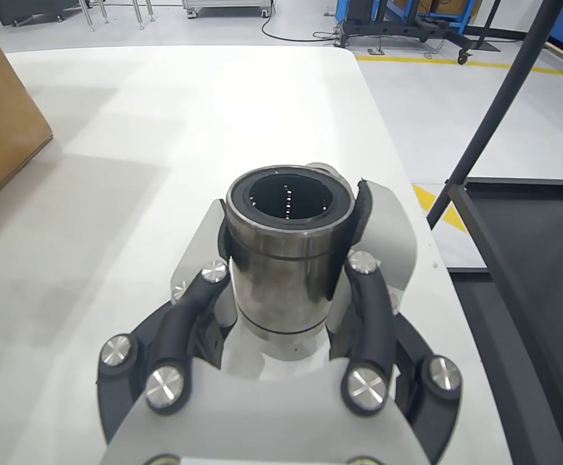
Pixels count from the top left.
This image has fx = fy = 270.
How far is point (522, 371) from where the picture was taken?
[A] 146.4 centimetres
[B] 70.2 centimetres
[B] 70.2 centimetres
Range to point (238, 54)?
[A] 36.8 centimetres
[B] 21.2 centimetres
[A] 36.8 centimetres
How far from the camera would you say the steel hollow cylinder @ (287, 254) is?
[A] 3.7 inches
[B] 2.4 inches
[A] 3.7 inches
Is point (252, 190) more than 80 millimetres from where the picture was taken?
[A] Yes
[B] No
[A] Yes
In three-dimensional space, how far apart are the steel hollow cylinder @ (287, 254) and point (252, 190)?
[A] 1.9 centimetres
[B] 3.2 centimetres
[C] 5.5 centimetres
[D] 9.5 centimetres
[B] 3.2 centimetres
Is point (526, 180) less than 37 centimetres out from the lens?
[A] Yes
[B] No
[B] No
